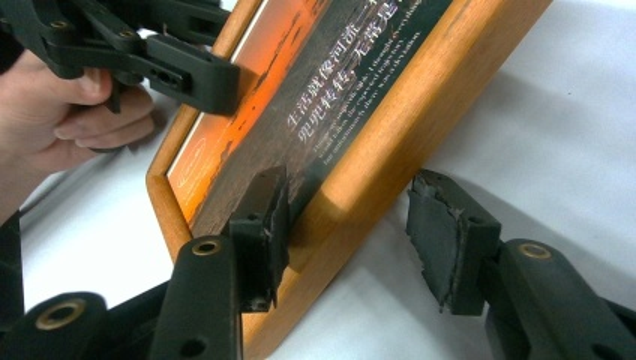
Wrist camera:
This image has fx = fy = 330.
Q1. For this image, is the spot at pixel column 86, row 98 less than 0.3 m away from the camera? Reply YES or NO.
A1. YES.

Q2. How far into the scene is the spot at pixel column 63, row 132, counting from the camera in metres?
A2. I'd estimate 0.191 m.

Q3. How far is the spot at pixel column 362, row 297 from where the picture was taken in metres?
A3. Somewhere near 0.119 m.

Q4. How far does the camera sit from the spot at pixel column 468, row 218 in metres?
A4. I'd estimate 0.069 m.

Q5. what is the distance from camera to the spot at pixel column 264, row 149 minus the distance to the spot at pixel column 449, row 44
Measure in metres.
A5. The spot at pixel column 264, row 149 is farther by 0.050 m.

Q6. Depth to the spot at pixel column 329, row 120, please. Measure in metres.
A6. It's 0.115 m away.

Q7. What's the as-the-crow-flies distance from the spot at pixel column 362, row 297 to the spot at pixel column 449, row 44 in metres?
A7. 0.088 m

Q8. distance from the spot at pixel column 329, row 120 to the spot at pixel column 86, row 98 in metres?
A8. They're about 0.135 m apart.

